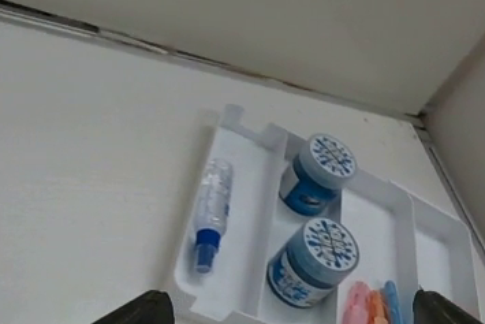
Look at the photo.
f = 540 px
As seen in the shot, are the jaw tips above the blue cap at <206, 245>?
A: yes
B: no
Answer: B
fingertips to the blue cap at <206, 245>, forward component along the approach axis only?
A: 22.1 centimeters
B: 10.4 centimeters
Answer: A
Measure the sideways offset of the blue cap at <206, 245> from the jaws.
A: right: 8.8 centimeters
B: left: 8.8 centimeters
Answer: B
